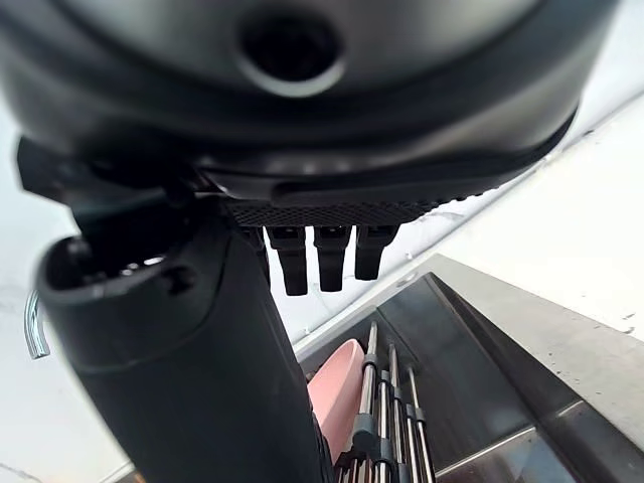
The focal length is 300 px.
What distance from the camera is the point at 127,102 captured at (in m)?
0.046

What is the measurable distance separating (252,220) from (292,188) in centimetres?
1.8

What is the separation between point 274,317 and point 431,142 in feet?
0.171

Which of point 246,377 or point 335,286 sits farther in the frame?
point 335,286

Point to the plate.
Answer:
(337, 396)

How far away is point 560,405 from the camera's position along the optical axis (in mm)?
147

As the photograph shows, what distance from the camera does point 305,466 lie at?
3.20 inches

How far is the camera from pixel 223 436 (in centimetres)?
6.1

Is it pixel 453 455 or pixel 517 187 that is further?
pixel 517 187

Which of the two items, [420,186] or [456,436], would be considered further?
[456,436]

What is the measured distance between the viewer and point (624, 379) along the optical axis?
0.461ft

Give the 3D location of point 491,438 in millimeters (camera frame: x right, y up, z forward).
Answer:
(91, -99, 162)

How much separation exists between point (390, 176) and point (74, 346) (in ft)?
0.214

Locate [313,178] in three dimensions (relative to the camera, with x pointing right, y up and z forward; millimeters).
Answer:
(-2, 15, 62)

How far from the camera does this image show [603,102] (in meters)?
0.420

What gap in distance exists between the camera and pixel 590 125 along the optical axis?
1.421 ft

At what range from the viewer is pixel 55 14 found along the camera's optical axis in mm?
39

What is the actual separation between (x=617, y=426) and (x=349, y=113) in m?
0.170
